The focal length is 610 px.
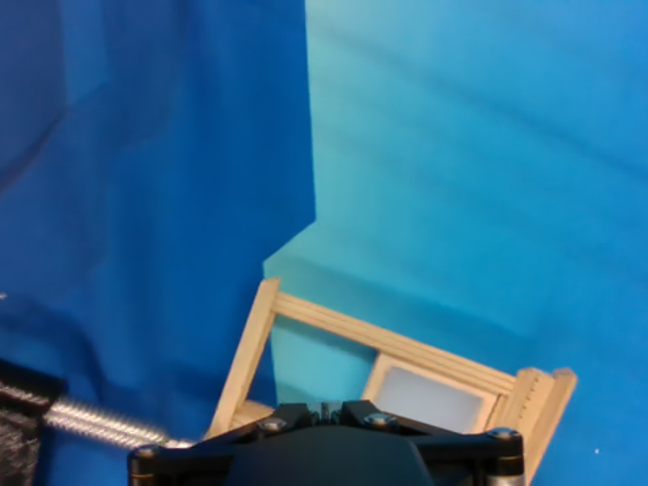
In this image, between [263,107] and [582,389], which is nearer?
[263,107]

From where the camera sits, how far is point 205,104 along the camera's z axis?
0.274 meters

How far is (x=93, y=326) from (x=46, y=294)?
0.085 feet

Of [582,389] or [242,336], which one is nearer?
[242,336]

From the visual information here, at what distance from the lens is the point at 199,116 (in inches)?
10.83

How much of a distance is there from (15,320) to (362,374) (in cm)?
16.6

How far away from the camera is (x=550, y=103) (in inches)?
10.74

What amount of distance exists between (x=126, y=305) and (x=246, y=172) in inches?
3.35

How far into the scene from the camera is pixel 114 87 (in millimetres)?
274

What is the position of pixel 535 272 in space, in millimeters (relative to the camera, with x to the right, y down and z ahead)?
(99, 14, 286)

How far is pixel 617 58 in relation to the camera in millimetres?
269

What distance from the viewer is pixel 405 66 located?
27.1cm

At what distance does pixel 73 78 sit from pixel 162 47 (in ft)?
0.138

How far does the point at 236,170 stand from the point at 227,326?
0.073m

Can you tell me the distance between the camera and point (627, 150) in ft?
0.904

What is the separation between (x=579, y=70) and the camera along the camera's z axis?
0.886 ft

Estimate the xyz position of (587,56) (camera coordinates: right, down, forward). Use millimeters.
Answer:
(116, -82, 269)

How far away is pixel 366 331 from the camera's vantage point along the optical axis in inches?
11.04

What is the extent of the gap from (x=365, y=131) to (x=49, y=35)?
14.5cm

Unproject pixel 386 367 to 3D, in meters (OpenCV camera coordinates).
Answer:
(0.030, 0.060, 0.290)
